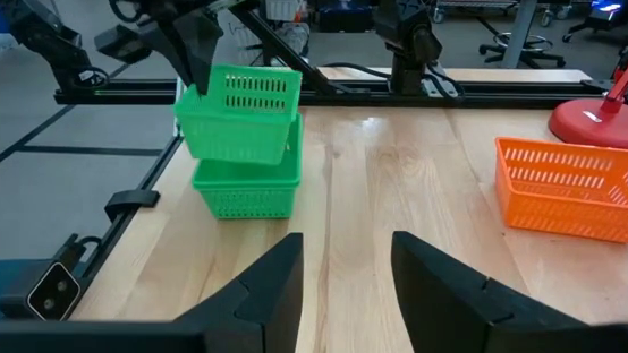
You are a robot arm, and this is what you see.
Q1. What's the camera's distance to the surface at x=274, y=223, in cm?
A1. 41.4

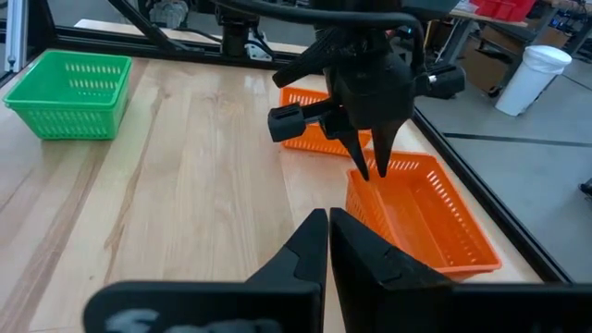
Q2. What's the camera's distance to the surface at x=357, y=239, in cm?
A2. 7.9

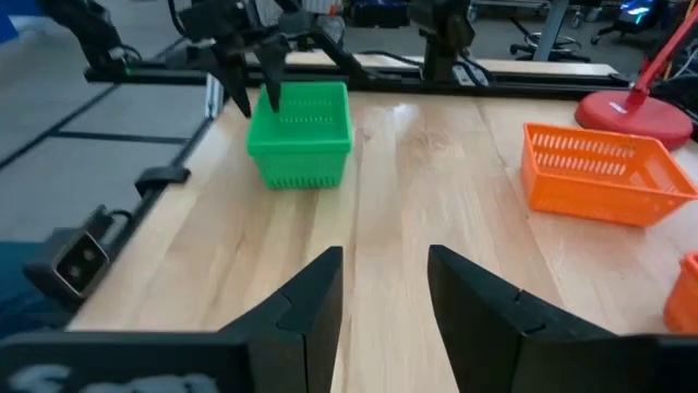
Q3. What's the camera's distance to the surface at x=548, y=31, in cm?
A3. 245.4

